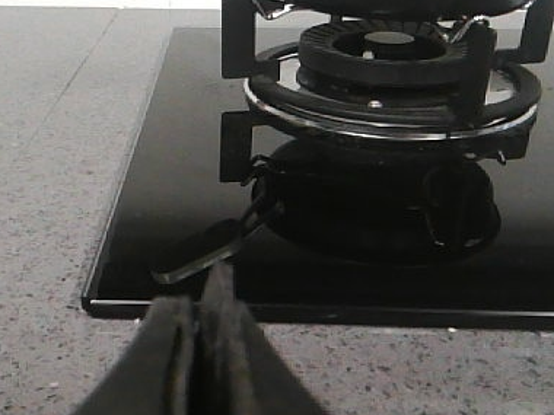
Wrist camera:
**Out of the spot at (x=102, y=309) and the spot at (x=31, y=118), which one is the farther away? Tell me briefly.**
Farther: the spot at (x=31, y=118)

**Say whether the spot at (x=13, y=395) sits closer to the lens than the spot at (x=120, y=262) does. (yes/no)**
Yes

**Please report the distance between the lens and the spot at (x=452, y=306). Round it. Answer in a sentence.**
I'd say 10 inches.

